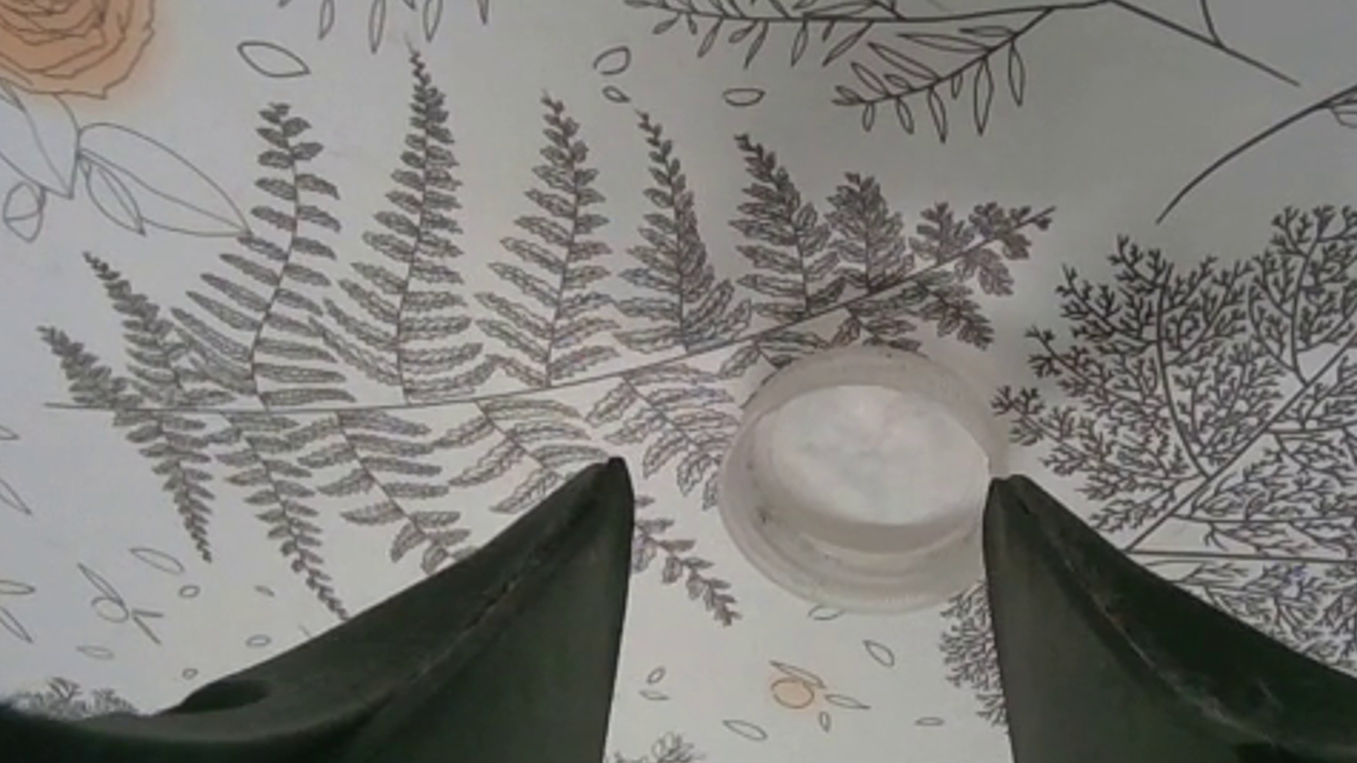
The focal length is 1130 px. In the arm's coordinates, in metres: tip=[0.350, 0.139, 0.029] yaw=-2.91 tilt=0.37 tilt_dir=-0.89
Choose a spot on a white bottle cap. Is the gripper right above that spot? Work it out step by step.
White bottle cap: at (867, 452)
Where the gripper would land: (829, 418)
Offset right in the picture ≈ 0.006 m
Offset up in the picture ≈ -0.006 m
Picture right, in the arm's axes = (cos(yaw), sin(yaw)) = (cos(-2.91), sin(-2.91)) = (-0.973, -0.230)
Picture up, in the arm's axes = (-sin(yaw), cos(yaw)) = (0.230, -0.973)
Move = offset right × picture right + offset up × picture up = 0.006 × (-0.973, -0.230) + (-0.006) × (0.230, -0.973) = (-0.007, 0.004) m
Goal = tip + move = (0.350, 0.139) + (-0.007, 0.004) = (0.343, 0.143) m
Length of the move = √((-0.007)² + 0.004²) = 0.008 m
Lined up (within 0.02 m)? 0.008 < 0.02, so yes
